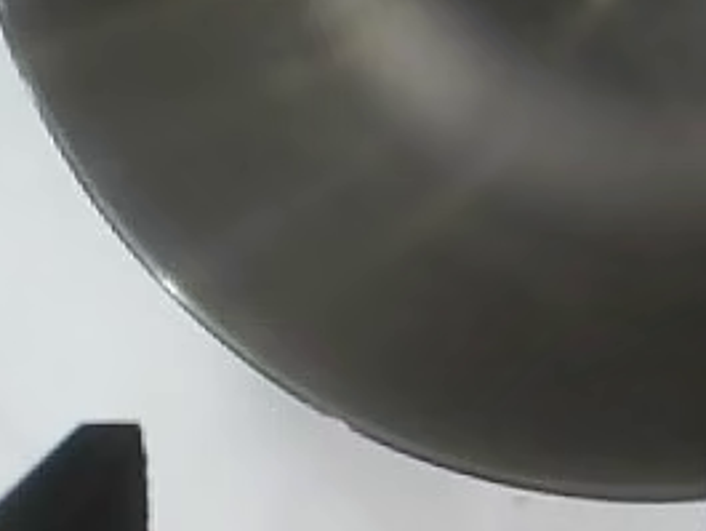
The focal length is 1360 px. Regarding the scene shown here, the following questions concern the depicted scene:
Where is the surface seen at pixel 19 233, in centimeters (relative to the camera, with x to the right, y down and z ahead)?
(-8.0, -0.8, 33.4)

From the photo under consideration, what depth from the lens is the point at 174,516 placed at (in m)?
0.34

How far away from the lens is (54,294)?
0.34 metres

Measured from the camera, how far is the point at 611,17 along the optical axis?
235 mm

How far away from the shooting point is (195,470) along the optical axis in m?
0.33

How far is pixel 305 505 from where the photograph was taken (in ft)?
1.05

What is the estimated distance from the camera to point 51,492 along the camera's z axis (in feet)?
0.34

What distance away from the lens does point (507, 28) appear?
0.24 m

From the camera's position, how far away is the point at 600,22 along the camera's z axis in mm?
235

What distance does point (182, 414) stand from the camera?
328 mm

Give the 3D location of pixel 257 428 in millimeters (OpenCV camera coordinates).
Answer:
(-22, 37, 319)
